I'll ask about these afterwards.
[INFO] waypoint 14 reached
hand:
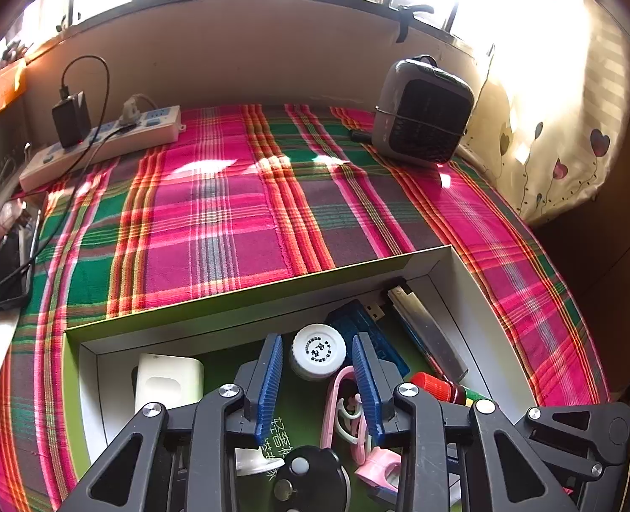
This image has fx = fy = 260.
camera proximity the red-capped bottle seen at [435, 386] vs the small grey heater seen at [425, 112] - the red-capped bottle
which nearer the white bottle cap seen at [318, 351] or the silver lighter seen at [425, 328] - the white bottle cap
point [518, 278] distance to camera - 22 cm
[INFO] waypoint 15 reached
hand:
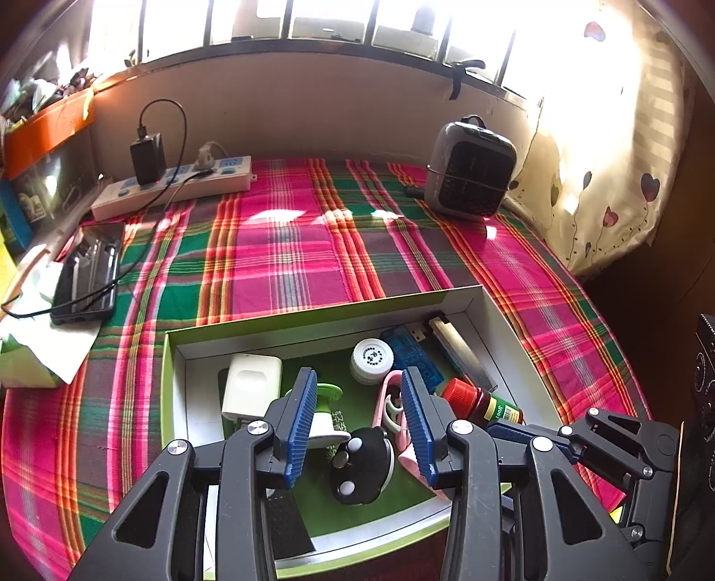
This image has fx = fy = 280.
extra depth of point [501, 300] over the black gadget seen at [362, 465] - 14 cm
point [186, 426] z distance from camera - 14 cm
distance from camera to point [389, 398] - 16 cm
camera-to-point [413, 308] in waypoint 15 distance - 21 cm
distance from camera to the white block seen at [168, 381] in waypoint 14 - 9 cm
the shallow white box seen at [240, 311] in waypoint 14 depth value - 13 cm
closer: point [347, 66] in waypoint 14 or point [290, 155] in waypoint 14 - point [290, 155] in waypoint 14
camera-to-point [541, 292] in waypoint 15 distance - 29 cm
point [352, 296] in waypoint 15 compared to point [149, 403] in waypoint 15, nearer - point [149, 403] in waypoint 15
